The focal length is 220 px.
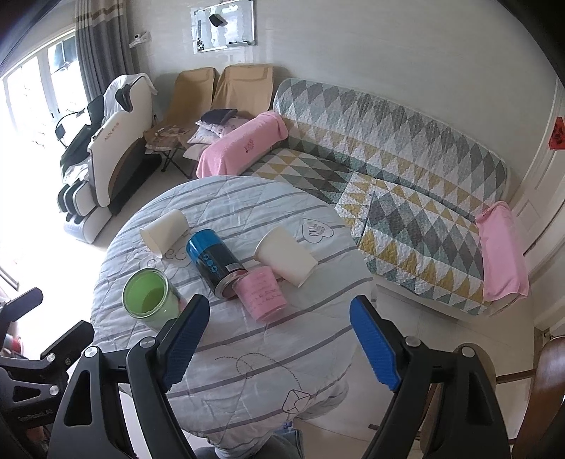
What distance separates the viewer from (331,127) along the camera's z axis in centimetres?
112.1

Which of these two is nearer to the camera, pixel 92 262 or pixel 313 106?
pixel 313 106

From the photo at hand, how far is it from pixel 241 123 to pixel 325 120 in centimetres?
57.9

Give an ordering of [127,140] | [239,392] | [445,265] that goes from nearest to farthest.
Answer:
1. [239,392]
2. [445,265]
3. [127,140]

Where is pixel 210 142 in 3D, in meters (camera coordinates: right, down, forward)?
(-0.469, -0.682, 1.339)

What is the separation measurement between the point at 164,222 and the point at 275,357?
0.31m

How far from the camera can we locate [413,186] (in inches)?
41.72

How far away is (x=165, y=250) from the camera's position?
1.240 ft

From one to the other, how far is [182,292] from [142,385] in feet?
1.07

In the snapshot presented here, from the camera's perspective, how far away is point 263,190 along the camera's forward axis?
1.679 ft

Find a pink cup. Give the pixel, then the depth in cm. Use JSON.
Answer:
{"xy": [261, 293], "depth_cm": 29.8}

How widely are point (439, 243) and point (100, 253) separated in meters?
2.16

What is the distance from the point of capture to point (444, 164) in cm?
89.7

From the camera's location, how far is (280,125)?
1202mm

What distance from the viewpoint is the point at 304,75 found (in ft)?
3.70

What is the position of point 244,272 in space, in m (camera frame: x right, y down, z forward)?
(-0.052, 0.047, 0.330)

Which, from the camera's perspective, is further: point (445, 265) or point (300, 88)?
point (300, 88)

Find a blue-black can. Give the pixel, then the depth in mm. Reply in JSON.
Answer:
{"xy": [215, 261], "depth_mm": 323}

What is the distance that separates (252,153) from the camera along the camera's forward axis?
1095 millimetres
